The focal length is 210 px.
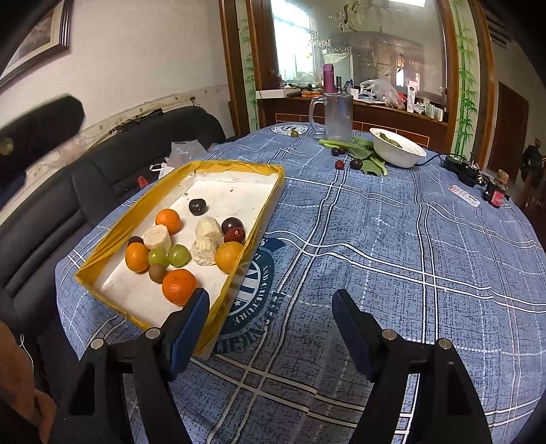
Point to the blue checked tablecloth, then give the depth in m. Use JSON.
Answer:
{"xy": [392, 256], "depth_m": 0.211}

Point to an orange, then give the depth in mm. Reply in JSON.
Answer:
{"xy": [179, 286], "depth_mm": 171}

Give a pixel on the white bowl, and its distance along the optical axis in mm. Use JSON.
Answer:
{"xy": [397, 148], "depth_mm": 348}

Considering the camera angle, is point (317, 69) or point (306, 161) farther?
point (317, 69)

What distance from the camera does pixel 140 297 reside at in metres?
0.190

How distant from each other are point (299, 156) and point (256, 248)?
0.300 meters

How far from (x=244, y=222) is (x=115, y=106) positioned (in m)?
1.256

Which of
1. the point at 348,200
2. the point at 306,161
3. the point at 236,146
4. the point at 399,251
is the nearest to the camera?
the point at 399,251

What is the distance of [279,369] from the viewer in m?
0.128

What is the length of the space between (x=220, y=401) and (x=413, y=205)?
0.357 meters

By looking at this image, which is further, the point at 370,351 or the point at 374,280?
the point at 374,280

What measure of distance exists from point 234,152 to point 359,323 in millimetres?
498

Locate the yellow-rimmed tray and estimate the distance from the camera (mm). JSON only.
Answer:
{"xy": [238, 167], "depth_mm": 350}

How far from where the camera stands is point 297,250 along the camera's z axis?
0.227 metres

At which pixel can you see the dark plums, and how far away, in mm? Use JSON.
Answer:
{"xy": [357, 164], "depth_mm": 383}

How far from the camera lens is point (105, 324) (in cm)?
15.5

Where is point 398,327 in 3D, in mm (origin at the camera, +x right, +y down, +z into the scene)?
(115, 81, 148)

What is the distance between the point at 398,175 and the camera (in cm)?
36.5

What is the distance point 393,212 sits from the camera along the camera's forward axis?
26.8 centimetres

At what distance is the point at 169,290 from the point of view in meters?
0.169

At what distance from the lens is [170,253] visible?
21.7 cm

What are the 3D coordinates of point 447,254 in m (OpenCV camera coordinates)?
(0.231, 0.024, 0.199)
